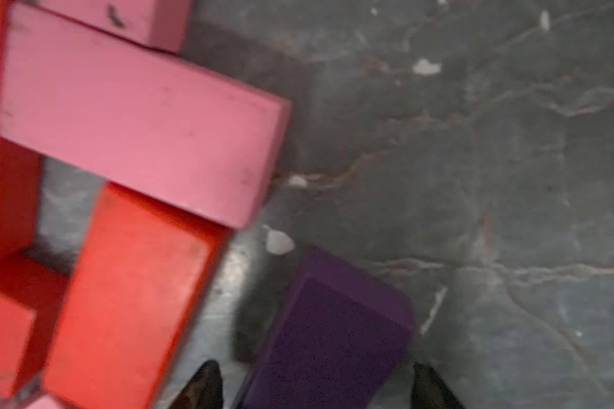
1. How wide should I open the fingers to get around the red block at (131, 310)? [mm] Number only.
31
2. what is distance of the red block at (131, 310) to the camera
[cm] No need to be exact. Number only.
9
